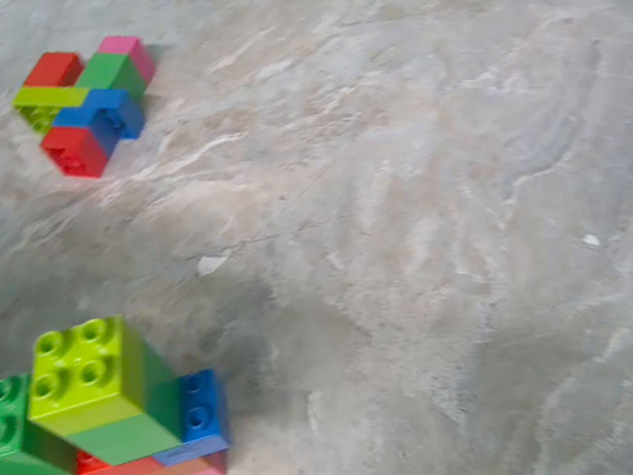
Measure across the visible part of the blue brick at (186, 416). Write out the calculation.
Physical span ~ 2.9 cm
Edge pixels: (179, 392), (198, 457)
Apparent span = sqrt((198 - 179)**2 + (457 - 392)**2) = 68 px
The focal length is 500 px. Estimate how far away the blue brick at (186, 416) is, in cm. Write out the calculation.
Depth = focal length * physical span / apparent span = 500 * 2.9 / 68 = 21.3 cm
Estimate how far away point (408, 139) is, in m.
0.380
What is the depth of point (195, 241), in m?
0.357
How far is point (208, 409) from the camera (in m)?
0.229
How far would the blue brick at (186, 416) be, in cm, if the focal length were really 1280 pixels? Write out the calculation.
Depth = focal length * physical span / apparent span = 1280 * 2.9 / 68 = 54.6 cm
